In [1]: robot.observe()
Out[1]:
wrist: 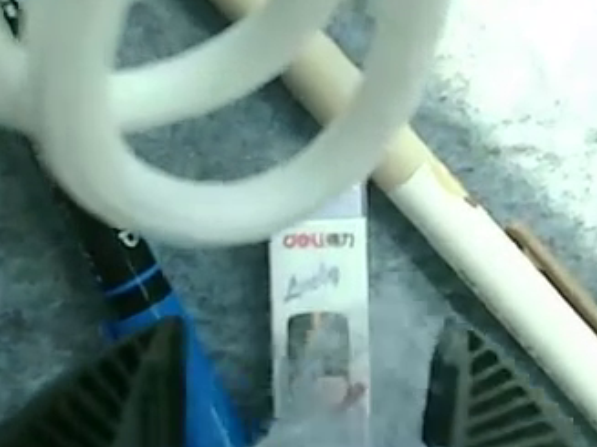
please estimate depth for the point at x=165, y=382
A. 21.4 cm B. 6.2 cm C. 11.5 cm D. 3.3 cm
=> C
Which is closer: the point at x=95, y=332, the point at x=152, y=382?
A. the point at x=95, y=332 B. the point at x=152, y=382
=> B
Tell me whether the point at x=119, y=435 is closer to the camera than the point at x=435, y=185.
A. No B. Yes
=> B
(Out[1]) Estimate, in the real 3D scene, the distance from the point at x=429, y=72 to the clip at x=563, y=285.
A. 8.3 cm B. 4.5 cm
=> B
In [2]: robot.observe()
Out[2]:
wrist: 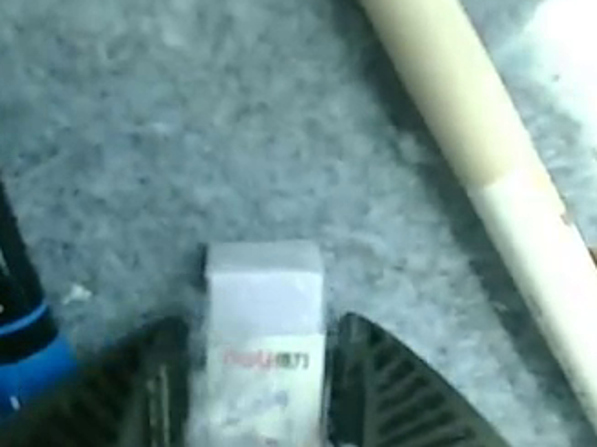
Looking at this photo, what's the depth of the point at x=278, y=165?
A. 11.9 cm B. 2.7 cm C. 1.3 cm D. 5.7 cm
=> A
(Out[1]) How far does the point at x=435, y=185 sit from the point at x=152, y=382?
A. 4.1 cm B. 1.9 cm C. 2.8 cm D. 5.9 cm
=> D
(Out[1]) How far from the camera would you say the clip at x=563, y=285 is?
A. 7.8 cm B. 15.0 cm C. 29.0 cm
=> B
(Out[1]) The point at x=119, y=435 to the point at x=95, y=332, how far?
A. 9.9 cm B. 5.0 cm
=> B
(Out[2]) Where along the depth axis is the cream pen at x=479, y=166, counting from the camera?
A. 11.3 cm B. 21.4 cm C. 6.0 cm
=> A
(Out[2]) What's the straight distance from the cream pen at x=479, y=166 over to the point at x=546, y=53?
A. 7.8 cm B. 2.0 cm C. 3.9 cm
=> B
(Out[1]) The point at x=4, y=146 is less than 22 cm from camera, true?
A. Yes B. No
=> A
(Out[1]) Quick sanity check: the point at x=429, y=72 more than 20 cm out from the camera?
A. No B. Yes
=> A
